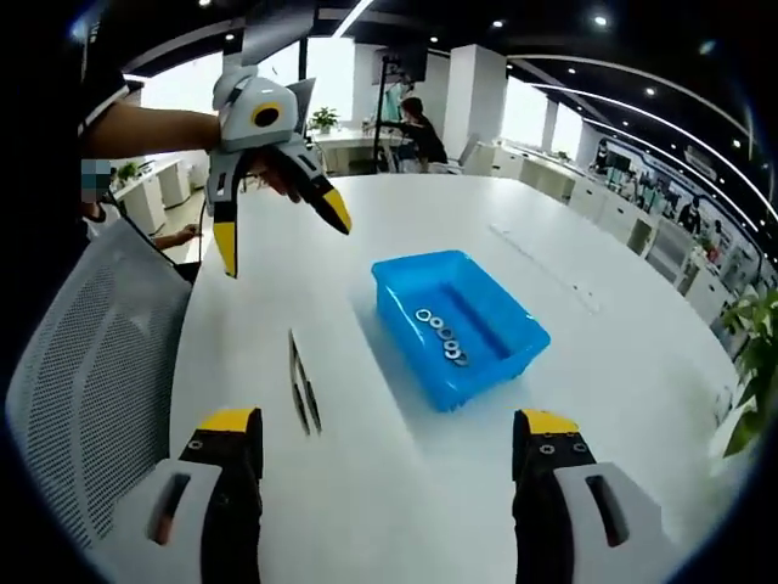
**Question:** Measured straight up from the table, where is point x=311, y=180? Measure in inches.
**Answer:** 5.6 in

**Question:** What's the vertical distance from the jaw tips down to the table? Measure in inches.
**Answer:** 3.1 in

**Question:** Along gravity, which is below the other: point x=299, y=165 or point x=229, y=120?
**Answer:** point x=299, y=165

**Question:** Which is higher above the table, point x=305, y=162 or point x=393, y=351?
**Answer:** point x=305, y=162

